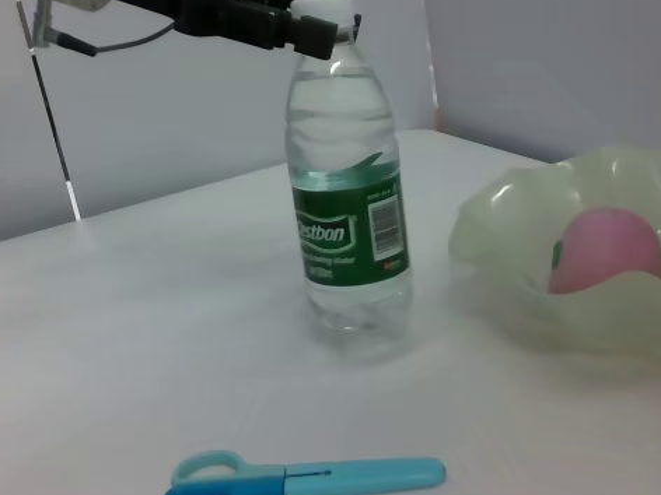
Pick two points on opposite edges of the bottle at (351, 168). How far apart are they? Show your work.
True span ≈ 5.8 cm
Edges: (290, 175), (398, 163)
Span in pixels = √((398 − 290)² + (175 − 163)²) = 109 px
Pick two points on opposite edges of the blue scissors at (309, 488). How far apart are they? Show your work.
True span ≈ 11.3 cm
Edges: (170, 488), (422, 488)
Span in pixels = 422 − 170 = 252 px
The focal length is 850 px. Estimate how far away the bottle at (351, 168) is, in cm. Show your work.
Depth = focal length × true span / span in pixels = 850 × 5.8 / 109 = 45.2 cm
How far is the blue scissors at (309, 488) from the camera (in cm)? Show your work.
Depth = focal length × true span / span in pixels = 850 × 11.3 / 252 = 38.1 cm
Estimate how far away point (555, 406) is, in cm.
40.5
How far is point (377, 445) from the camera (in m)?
0.401
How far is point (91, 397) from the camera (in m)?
0.494
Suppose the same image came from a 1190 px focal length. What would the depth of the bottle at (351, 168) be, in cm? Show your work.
Depth = focal length × true span / span in pixels = 1190 × 5.8 / 109 = 63.3 cm
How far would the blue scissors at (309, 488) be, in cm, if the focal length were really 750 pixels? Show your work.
Depth = focal length × true span / span in pixels = 750 × 11.3 / 252 = 33.6 cm
